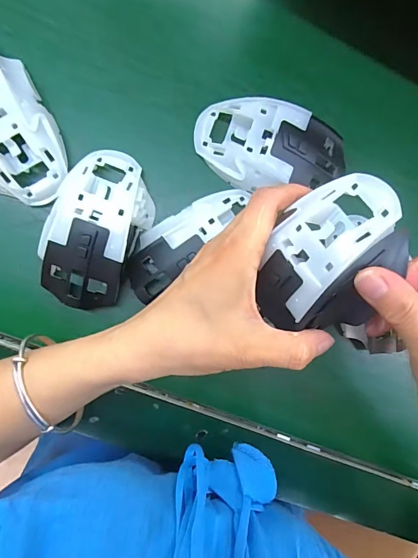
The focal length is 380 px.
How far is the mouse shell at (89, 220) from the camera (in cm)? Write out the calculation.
Edges: (129, 156), (62, 302)
Actual size ~ 11.7 cm
Apparent size = sqrt((129 - 62)**2 + (302 - 156)**2) = 161 px
Distance from the camera = focal length * actual size / apparent size = 380 * 11.7 / 161 = 27.6 cm
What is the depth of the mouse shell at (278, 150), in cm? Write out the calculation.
Edges: (194, 146), (343, 139)
Actual size ~ 11.3 cm
Apparent size = sqrt((343 - 194)**2 + (146 - 139)**2) = 149 px
Distance from the camera = focal length * actual size / apparent size = 380 * 11.3 / 149 = 28.8 cm
